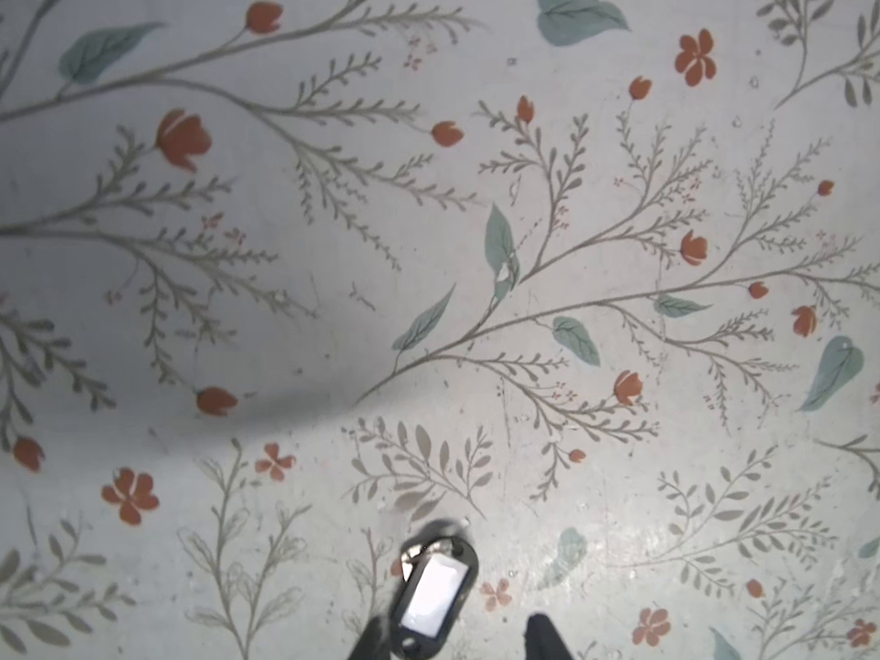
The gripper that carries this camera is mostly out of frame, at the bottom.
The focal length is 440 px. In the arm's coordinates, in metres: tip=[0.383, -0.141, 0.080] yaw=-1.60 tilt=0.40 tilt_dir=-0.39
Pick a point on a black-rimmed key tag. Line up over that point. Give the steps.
Black-rimmed key tag: at (434, 599)
Going straight down, the gripper lands at: (425, 521)
Offset right in the image ≈ 0.002 m
Offset up in the image ≈ -0.025 m
Image right, in the arm's axes = (cos(yaw), sin(yaw)) = (cos(-1.60), sin(-1.60)) = (-0.029, -1.000)
Image up, in the arm's axes = (-sin(yaw), cos(yaw)) = (1.000, -0.029)
Move = offset right · image right + offset up · image up = 0.002 · (-0.029, -1.000) + (-0.025) · (1.000, -0.029) = (-0.025, -0.001) m
New position = tip + move = (0.383, -0.141) + (-0.025, -0.001) = (0.358, -0.142) m
Length of the move = √((-0.025)² + (-0.001)²) = 0.025 m
Lined up to begin with (within 0.02 m)? 0.025 ≥ 0.02, so no
